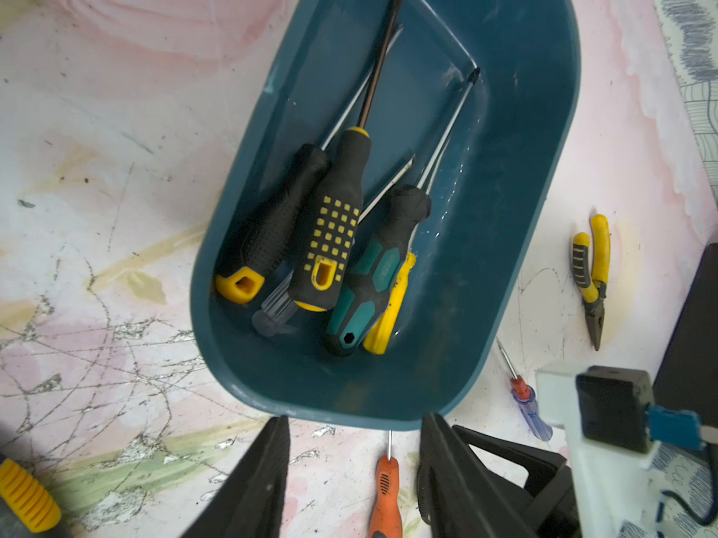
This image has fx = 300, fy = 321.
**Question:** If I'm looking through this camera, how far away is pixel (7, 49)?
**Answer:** 11.5cm

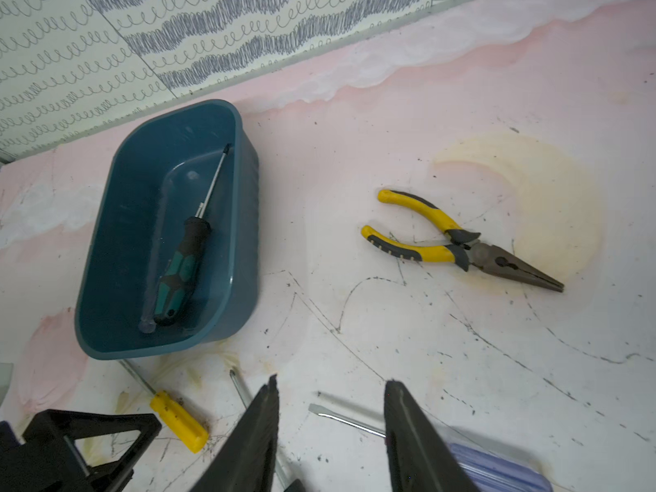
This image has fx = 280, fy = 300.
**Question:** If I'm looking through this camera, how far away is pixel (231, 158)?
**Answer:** 35.1cm

